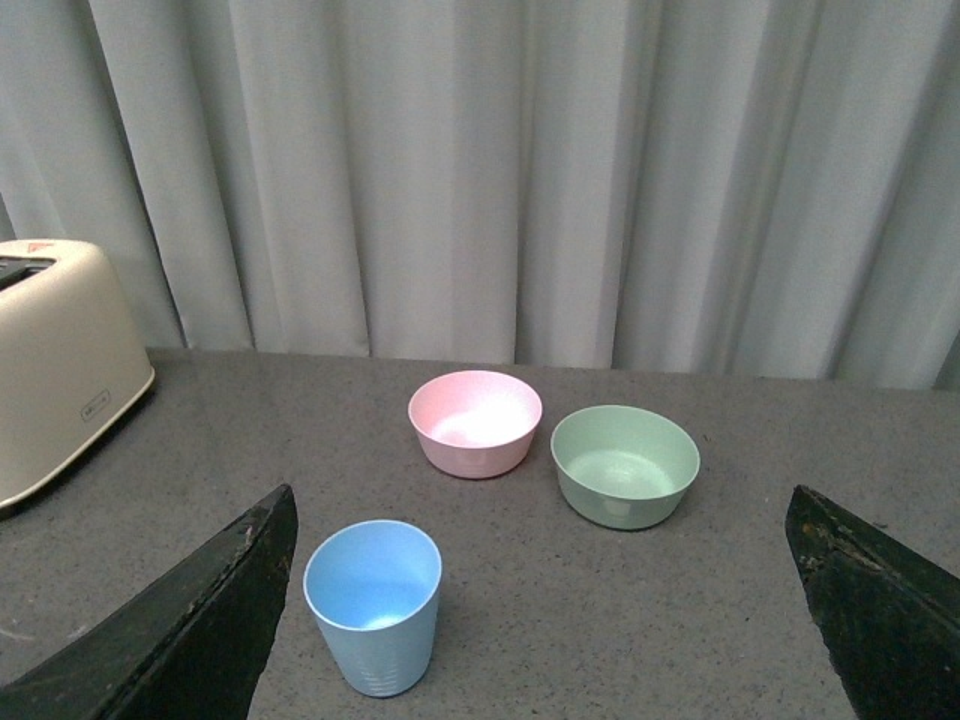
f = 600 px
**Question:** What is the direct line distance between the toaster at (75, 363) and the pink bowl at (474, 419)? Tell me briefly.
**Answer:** Estimated: 36.0 cm.

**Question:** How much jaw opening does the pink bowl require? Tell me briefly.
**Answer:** I'd say 11.3 cm.

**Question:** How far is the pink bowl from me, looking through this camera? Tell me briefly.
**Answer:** 58.6 cm.

